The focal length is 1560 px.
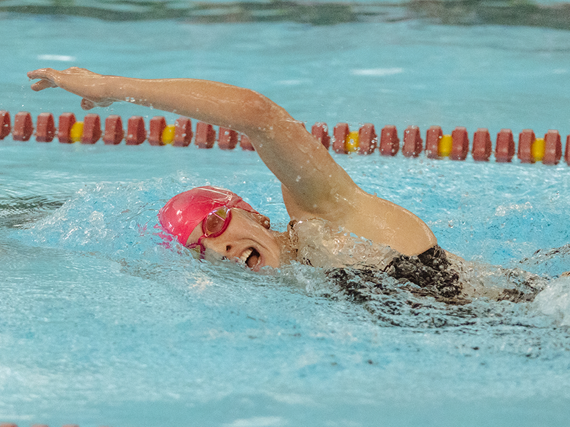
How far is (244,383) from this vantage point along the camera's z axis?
4106 millimetres

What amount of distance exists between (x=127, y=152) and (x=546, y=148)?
7.82 feet

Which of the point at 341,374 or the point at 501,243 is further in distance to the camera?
the point at 501,243

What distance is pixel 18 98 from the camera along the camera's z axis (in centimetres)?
1078

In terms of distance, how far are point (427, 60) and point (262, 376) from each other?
820 centimetres

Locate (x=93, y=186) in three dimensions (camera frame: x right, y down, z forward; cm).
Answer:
(-89, -13, 726)

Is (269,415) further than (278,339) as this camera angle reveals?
No

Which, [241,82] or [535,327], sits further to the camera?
[241,82]

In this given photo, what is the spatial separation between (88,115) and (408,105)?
260 cm

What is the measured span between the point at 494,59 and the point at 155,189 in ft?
18.1

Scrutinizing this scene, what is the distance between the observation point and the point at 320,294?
15.9 feet

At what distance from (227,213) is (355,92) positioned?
6477 millimetres

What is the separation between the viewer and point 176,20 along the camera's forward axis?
1448 cm

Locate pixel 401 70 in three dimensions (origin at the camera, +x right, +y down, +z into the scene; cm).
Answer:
(88, -108, 1182)

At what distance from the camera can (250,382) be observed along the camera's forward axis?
4.12 metres

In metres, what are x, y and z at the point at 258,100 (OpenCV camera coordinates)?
(-0.07, -0.30, 4.18)

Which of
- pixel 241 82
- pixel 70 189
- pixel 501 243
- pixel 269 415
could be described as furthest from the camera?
pixel 241 82

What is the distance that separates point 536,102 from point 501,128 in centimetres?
93

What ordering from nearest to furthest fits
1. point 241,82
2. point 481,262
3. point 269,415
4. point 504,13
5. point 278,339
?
point 269,415, point 278,339, point 481,262, point 241,82, point 504,13

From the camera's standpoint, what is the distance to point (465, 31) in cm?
1342

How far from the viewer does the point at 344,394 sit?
397 centimetres

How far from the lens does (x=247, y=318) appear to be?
473 centimetres

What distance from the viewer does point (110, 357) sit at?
435cm
